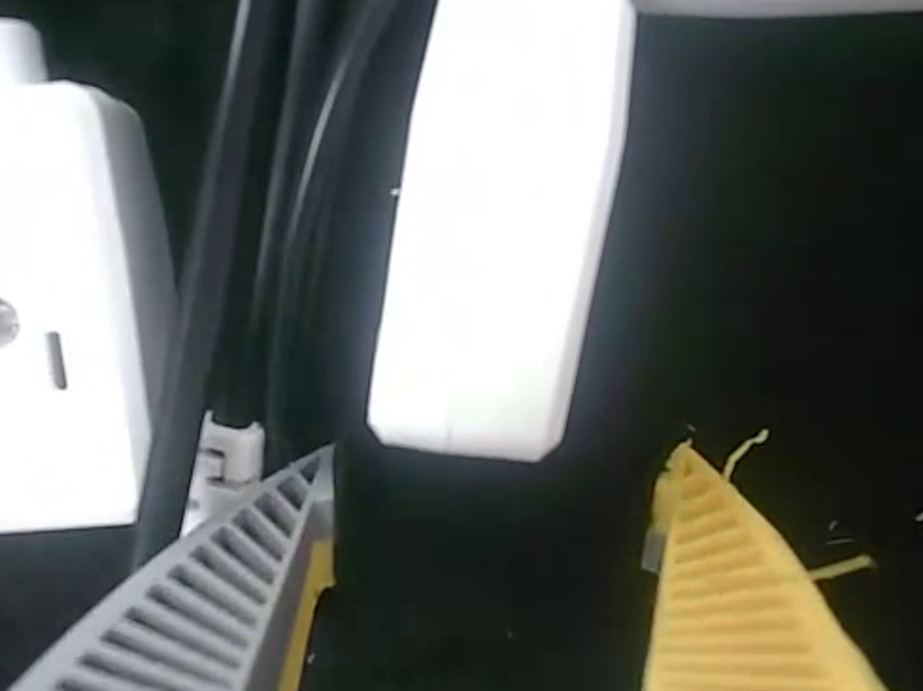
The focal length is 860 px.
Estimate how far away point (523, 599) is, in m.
0.129
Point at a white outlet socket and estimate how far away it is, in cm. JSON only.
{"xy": [4, 329], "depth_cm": 9.4}
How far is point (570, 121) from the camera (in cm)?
8.1
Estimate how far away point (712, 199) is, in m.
0.113
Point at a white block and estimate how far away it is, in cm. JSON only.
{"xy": [495, 216], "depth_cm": 8.2}
